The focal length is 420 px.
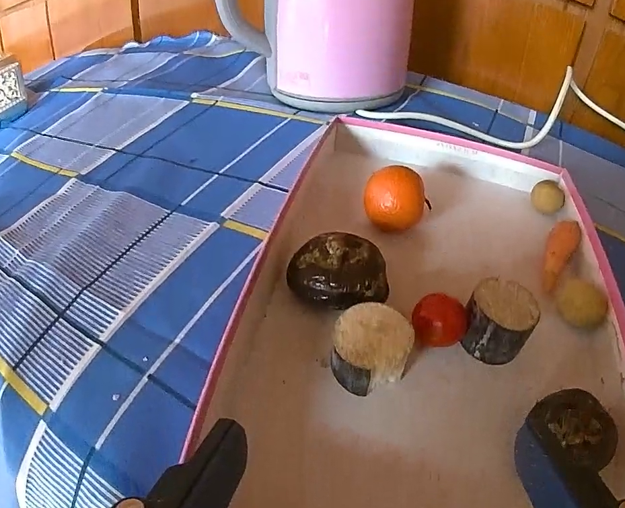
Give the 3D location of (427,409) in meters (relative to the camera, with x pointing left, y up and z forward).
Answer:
(-0.048, -0.066, 0.163)

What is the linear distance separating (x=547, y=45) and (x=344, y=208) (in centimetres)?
37.0

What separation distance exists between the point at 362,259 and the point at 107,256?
0.16 metres

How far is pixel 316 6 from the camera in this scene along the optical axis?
321 mm

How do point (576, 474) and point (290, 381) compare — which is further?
point (290, 381)

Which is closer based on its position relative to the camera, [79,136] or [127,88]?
[79,136]

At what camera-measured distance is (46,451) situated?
0.15 m

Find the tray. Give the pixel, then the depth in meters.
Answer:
[242, 327], 0.171 meters

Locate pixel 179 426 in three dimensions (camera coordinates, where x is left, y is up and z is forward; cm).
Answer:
(5.9, -7.1, 15.9)

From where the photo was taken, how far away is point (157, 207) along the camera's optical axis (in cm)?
27.8

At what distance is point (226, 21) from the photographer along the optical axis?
1.120 ft

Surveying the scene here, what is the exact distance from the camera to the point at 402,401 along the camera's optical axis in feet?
0.55

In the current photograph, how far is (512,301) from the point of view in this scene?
17.4 centimetres

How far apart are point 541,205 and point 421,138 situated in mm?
103

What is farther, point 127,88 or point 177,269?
point 127,88

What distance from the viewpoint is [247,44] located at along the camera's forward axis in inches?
14.29

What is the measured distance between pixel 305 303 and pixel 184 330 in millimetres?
63

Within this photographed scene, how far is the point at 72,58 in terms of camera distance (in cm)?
67.7
